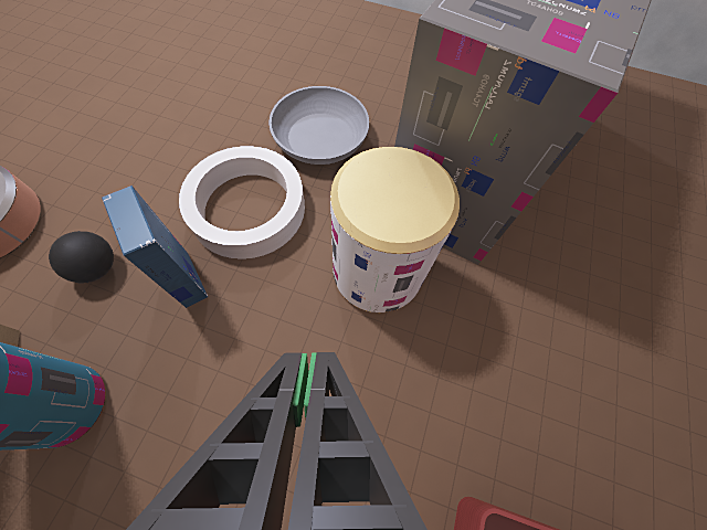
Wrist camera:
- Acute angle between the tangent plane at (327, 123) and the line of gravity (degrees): 90
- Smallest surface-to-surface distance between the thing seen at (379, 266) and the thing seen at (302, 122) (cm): 7.2
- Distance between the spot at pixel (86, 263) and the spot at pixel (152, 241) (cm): 10.1
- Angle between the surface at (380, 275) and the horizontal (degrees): 90
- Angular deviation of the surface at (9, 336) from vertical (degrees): 0
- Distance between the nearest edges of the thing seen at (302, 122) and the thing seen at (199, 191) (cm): 0.8
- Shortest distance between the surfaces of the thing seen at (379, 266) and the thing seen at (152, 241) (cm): 10.1
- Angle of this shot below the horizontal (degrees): 65
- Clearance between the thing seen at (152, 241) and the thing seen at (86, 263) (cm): 3.5
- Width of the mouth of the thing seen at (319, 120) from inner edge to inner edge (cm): 9.0
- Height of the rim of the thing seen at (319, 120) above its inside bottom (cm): 2.1
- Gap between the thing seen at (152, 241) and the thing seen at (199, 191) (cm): 1.3
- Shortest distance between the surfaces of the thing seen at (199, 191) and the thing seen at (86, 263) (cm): 5.9
